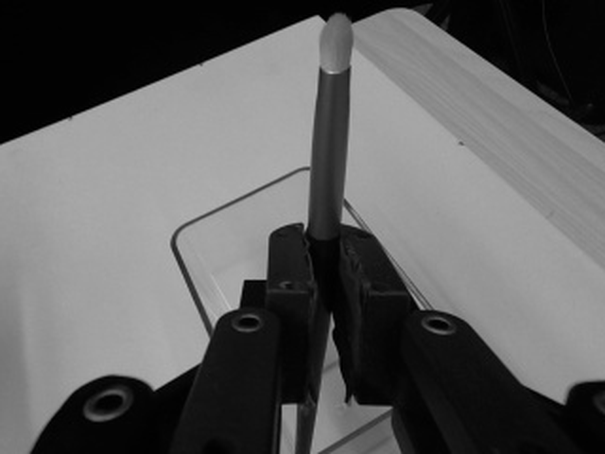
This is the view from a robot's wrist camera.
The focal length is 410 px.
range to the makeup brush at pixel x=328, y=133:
8.4 centimeters
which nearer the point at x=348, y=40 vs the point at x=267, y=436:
the point at x=267, y=436
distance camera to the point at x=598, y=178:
29.8 centimeters
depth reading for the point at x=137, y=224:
27.6 centimeters
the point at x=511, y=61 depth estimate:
120.0 centimeters
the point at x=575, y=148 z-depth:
31.4 centimeters
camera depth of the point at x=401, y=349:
7.2 centimeters
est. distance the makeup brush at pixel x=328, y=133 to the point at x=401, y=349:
4.3 centimeters
